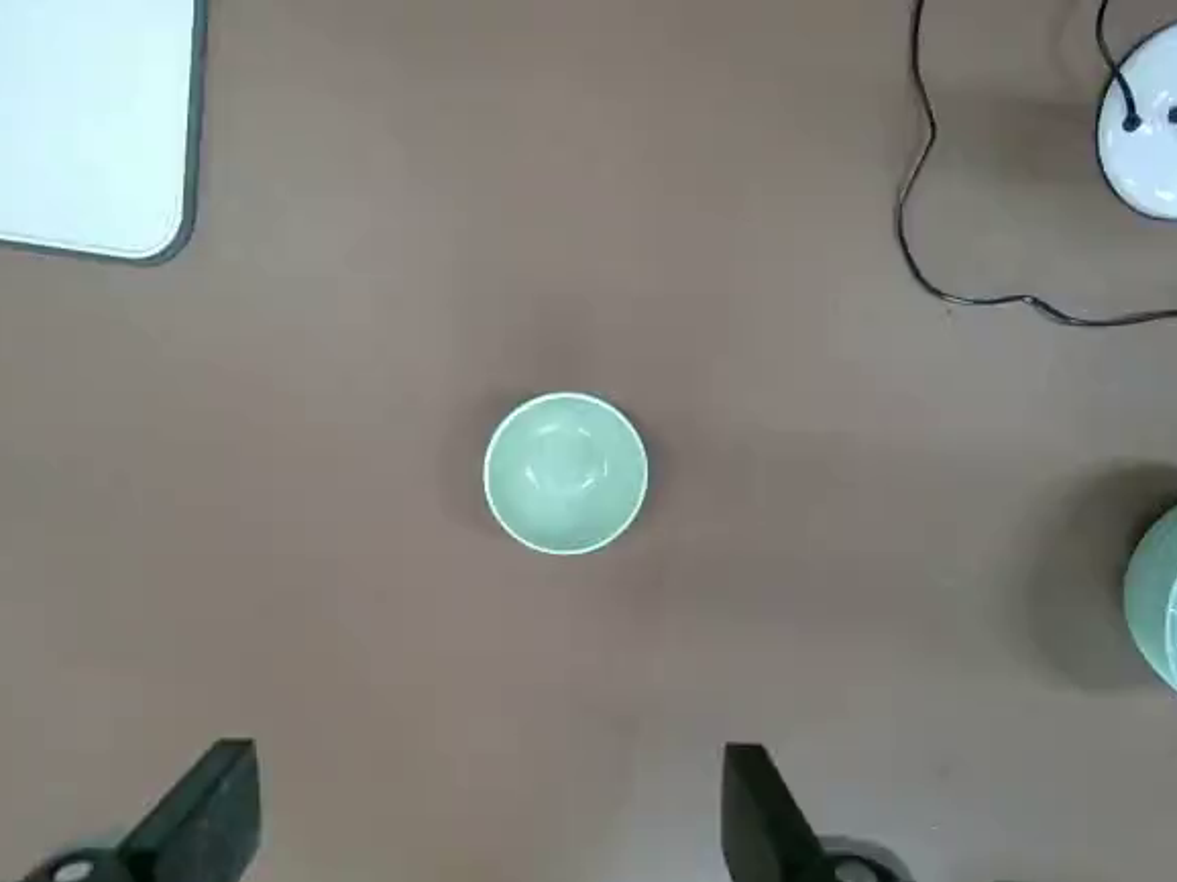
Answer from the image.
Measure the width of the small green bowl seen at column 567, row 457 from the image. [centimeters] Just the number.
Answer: 12.3
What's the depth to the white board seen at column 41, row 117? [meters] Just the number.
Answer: 0.567
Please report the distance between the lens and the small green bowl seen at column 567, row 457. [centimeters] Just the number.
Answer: 61.5
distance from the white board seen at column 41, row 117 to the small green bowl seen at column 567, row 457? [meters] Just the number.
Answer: 0.456
